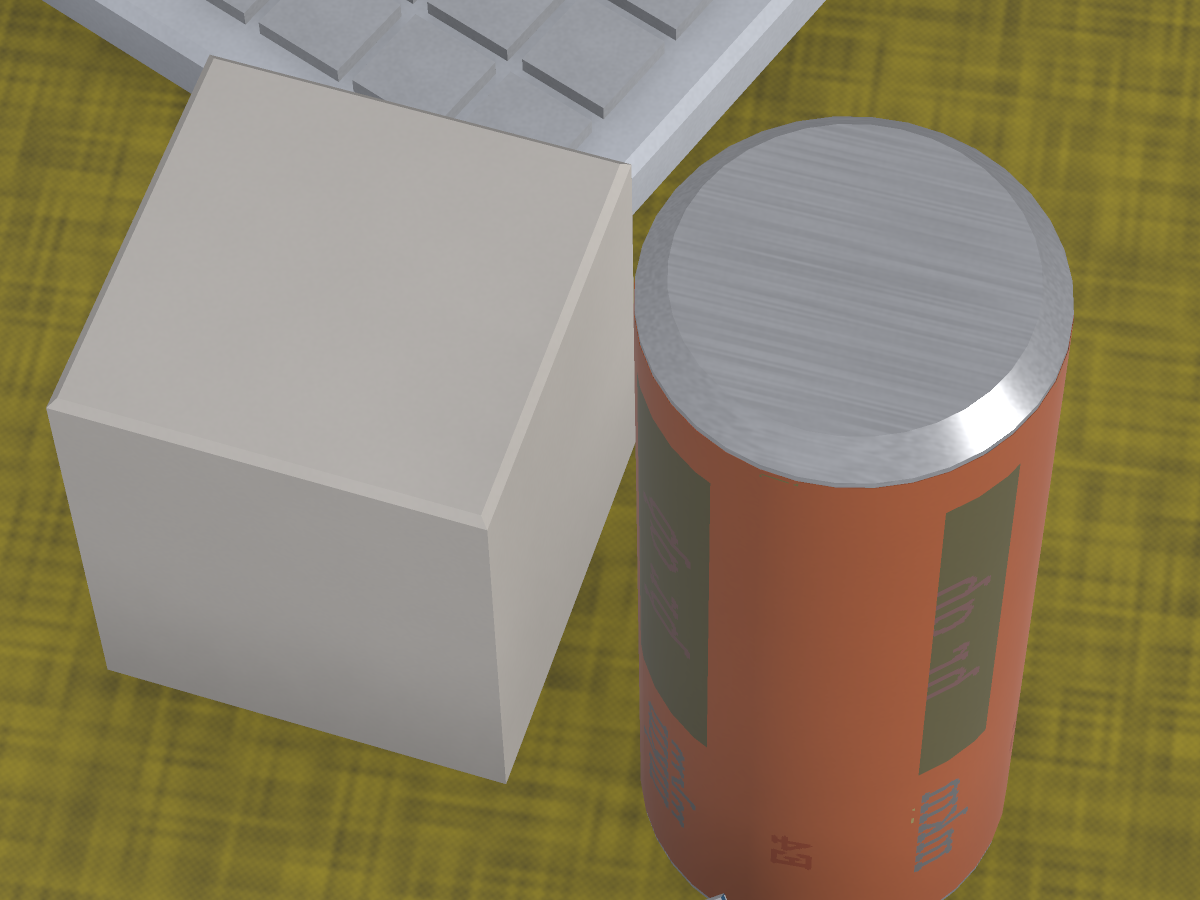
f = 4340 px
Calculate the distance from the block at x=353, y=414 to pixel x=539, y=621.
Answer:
6.0 cm
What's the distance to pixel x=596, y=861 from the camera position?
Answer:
62.8 cm
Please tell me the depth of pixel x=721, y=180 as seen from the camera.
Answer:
52.7 cm
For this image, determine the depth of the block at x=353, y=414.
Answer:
57.9 cm
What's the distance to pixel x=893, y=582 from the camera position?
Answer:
53.0 cm
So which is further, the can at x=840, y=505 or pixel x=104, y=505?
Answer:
Pixel x=104, y=505
